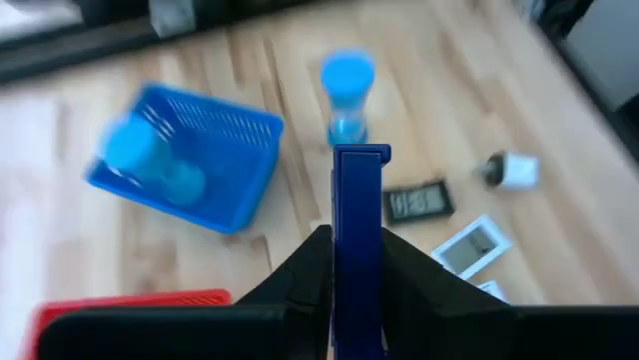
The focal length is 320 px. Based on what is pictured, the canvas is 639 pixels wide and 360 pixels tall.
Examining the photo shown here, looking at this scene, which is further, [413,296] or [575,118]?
[575,118]

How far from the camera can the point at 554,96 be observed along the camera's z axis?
0.364 m

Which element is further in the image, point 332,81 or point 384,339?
point 332,81

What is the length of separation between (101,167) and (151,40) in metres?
0.218

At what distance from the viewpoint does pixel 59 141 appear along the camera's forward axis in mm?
386

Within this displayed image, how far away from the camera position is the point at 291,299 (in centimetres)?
5.9

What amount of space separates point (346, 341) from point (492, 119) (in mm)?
347

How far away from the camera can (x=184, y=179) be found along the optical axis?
307 mm

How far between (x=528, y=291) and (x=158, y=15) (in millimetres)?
515

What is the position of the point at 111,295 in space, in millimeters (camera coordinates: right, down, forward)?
(-200, 107, 303)

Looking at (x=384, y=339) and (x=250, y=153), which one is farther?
(x=250, y=153)

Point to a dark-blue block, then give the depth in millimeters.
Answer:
(359, 171), 86 millimeters

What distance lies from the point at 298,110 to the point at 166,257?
0.211 meters

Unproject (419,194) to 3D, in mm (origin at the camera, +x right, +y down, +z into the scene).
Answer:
(92, 11, 305)

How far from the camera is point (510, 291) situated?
0.920 ft

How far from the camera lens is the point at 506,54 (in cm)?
39.7

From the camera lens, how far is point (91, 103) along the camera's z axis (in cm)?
40.7

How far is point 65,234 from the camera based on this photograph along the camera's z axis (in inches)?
13.14
